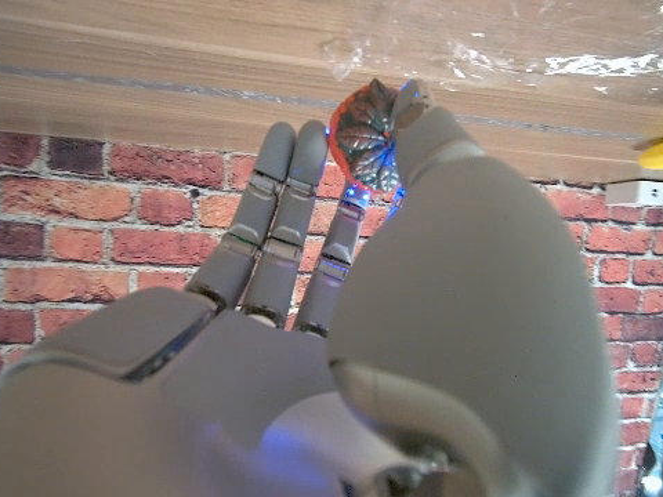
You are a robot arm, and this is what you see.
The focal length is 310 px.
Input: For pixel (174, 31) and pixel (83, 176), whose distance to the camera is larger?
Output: pixel (83, 176)
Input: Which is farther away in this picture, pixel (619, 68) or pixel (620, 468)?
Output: pixel (620, 468)
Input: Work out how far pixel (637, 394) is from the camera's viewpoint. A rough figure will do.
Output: roughly 797 millimeters
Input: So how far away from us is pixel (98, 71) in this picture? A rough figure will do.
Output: roughly 292 millimeters
